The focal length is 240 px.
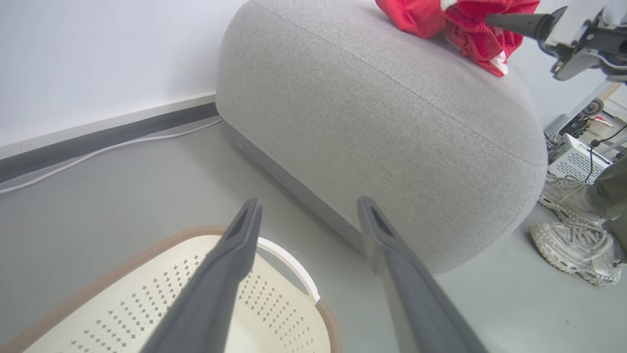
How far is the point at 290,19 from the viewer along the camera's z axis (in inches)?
13.68

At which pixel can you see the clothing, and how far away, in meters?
(470,34), 0.346 meters

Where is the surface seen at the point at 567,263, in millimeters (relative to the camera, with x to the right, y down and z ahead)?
(700, 214, 623)

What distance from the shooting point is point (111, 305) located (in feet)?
0.753

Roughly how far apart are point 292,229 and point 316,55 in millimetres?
325

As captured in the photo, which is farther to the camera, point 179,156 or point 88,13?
point 179,156

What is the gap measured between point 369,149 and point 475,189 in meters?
0.134

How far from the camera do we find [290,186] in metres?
0.452

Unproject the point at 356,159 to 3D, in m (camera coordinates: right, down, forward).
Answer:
(0.059, -0.038, 0.338)

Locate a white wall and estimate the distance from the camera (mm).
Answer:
(98, 48), 382 mm

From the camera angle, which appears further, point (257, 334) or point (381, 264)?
point (257, 334)

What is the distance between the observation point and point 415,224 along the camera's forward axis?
0.324 meters

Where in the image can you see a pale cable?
(98, 152)

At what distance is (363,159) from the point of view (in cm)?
33.2

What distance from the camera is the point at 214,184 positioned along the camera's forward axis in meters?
0.513

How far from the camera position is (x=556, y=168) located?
1.055 m

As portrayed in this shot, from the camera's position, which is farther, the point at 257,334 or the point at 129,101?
the point at 129,101

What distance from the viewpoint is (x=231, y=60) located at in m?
0.405

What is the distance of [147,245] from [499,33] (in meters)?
0.629

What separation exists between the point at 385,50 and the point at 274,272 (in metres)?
0.319
